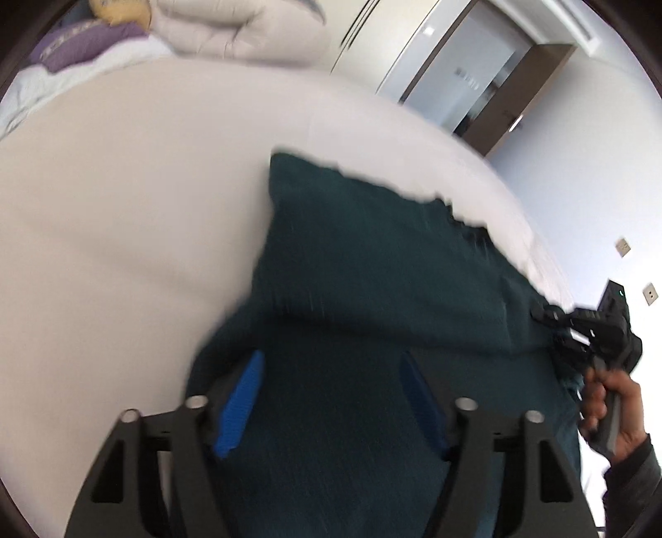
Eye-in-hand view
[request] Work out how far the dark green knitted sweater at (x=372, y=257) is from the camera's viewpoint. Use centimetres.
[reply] I'd estimate 17.5 cm.
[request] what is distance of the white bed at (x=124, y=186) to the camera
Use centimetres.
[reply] It's roughly 13.7 cm from the lens.
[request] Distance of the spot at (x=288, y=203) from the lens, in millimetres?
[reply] 163 mm or so.
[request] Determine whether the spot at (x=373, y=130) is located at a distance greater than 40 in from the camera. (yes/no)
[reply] no
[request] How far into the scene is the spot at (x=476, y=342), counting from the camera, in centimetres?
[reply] It's about 18.1 cm away.
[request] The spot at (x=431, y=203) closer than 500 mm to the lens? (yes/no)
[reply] yes
